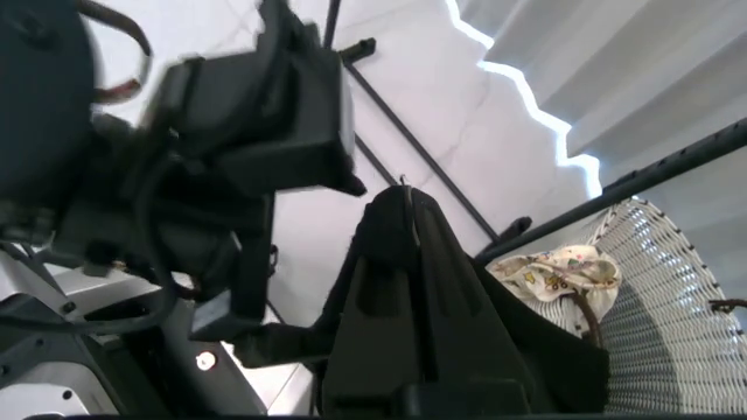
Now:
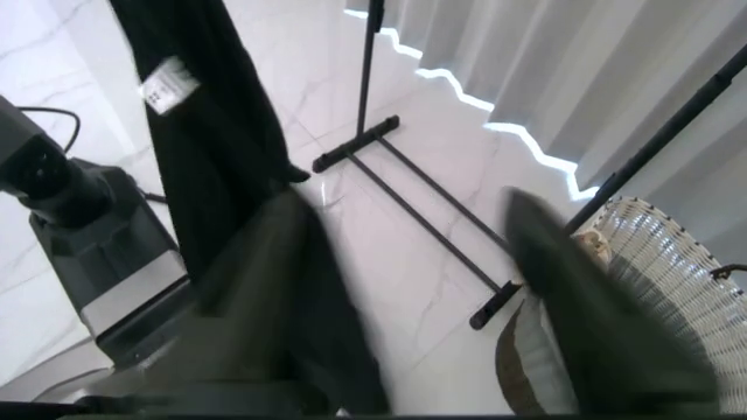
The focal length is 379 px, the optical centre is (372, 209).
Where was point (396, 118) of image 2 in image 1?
[372, 42]
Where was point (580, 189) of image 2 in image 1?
[569, 155]
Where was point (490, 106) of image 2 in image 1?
[489, 41]
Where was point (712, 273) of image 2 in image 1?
[711, 303]
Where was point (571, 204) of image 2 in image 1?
[555, 171]
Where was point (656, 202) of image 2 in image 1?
hidden
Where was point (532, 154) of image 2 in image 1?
[525, 105]
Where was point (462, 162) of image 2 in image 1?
[444, 108]
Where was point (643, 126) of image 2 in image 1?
[659, 98]
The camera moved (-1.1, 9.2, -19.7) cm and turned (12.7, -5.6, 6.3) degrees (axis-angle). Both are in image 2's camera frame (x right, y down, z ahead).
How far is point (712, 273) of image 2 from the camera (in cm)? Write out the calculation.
Same point in image 1: (711, 303)
Lens distortion: small
Without the rotation = (711, 303) rotated by (-12.7, 5.6, -6.3) degrees = (831, 366)
Disparity in x = 831 - 712 = 119 px
Pixels from centre = 831 - 372 = 459 px
Depth = (focal length · move right - pixels from centre · move ahead) / disparity = (379 · (-1.1) - 459 · (-19.7)) / 119 = (-416.9 - (-9042.3)) / 119 = 8625.4 / 119 = 72.5 cm
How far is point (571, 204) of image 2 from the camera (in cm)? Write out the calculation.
Same point in image 1: (555, 171)
Lens distortion: small
Without the rotation = (555, 171) rotated by (-12.7, 5.6, -6.3) degrees = (601, 232)
Disparity in x = 601 - 571 = 30 px
Pixels from centre = 601 - 372 = 229 px
Depth = (focal length · move right - pixels from centre · move ahead) / disparity = (379 · (-1.1) - 229 · (-19.7)) / 30 = (-416.9 - (-4511.3)) / 30 = 4094.4 / 30 = 136.5 cm
